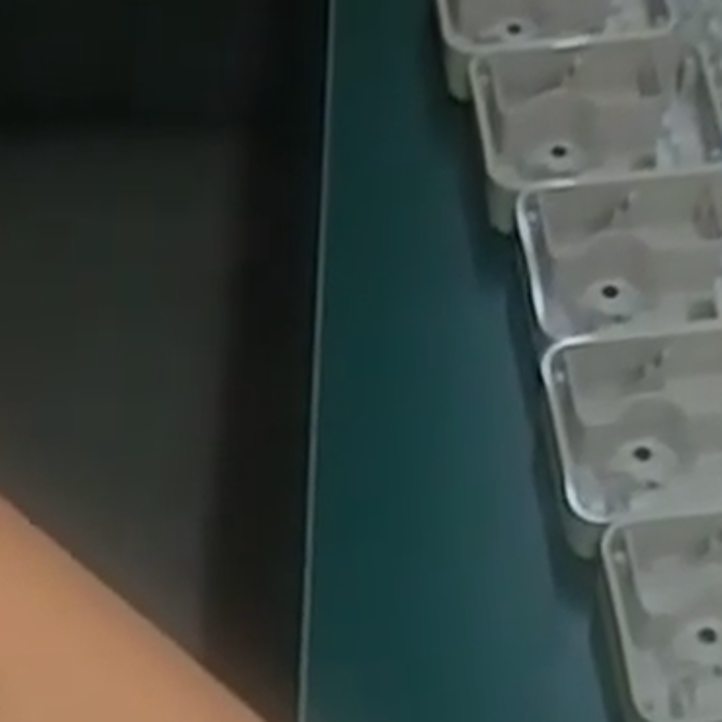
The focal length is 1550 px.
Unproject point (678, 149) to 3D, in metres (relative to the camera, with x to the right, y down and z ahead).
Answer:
(0.164, -0.109, 0.794)

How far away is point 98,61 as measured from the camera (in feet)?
5.507

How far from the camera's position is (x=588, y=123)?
0.811 meters

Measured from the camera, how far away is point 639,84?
812 mm

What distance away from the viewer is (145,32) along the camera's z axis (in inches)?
63.14

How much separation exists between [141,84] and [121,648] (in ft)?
4.576

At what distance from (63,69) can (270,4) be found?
27.9 cm

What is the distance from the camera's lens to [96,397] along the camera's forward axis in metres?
1.589

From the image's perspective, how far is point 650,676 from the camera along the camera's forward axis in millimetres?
637

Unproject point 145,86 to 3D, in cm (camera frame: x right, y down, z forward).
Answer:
(-22.5, -28.9, 170.4)

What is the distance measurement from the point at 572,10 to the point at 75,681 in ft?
1.919

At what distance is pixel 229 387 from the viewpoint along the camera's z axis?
5.075 ft

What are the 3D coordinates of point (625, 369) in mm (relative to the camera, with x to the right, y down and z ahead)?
(124, 4, 720)

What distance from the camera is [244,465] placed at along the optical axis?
1557 mm

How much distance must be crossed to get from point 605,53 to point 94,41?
0.931m

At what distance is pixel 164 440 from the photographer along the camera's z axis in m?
1.587
